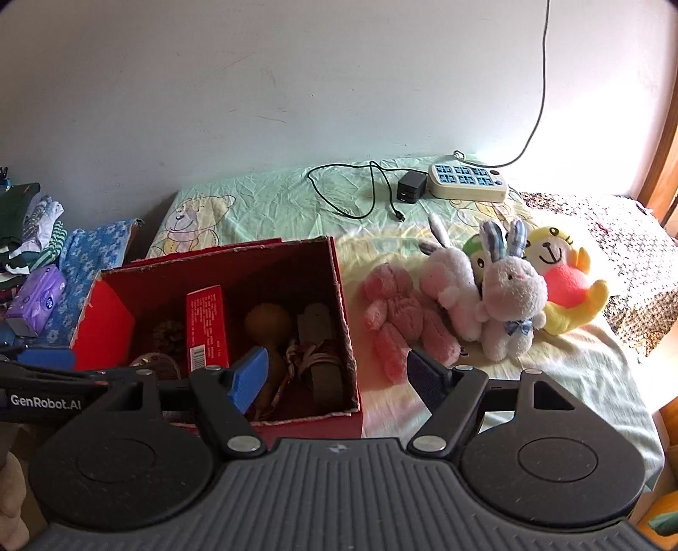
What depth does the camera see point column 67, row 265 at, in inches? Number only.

20.1

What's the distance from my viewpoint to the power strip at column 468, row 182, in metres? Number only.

0.538

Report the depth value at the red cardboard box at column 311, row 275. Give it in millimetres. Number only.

358

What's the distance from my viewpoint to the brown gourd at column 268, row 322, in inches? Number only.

13.4

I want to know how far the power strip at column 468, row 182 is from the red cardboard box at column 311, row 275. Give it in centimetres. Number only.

37.0

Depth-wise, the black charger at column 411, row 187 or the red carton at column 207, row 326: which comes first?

red carton

